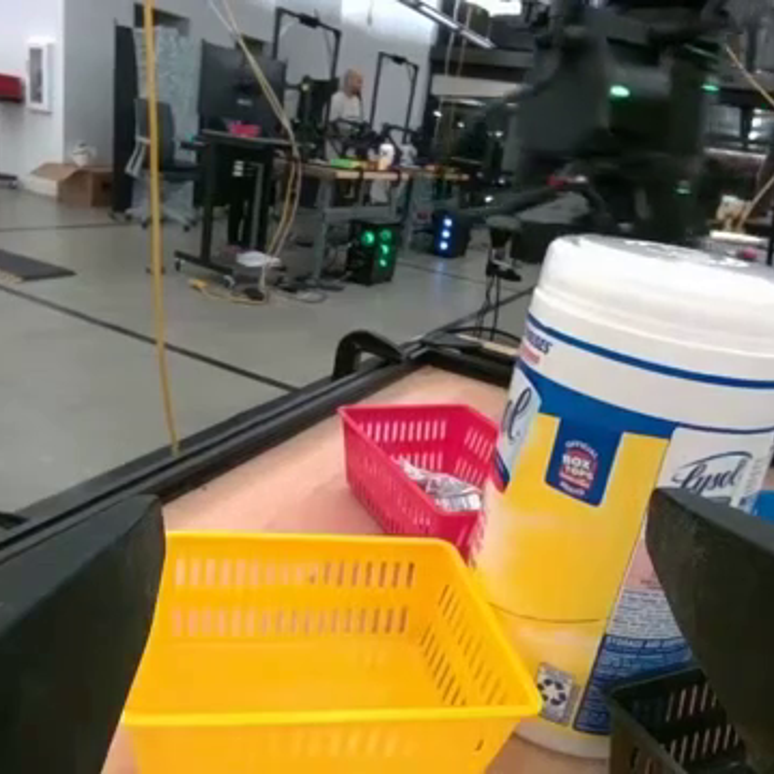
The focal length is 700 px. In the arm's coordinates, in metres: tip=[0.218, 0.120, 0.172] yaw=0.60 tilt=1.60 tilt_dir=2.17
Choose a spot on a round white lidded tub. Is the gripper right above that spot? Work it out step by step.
Round white lidded tub: pixel (648, 474)
Where the gripper would land: below the picture
Error right in the picture ≈ 0.111 m
Error up in the picture ≈ 0.138 m
Picture right, in the arm's axes = (cos(yaw), sin(yaw)) = (cos(0.60), sin(0.60)) = (0.825, 0.565)
Picture up, in the arm's axes = (-sin(yaw), cos(yaw)) = (-0.565, 0.825)
Move = error right * picture right + error up * picture up = 0.111 * (0.825, 0.565) + 0.138 * (-0.565, 0.825) = (0.014, 0.177) m
Target = tip + move = (0.218, 0.120) + (0.014, 0.177) = (0.232, 0.297) m
Length of the move = sqrt(0.014^2 + 0.177^2) = 0.178 m
Lined up (within 0.02 m)? 0.178 >= 0.02, so no
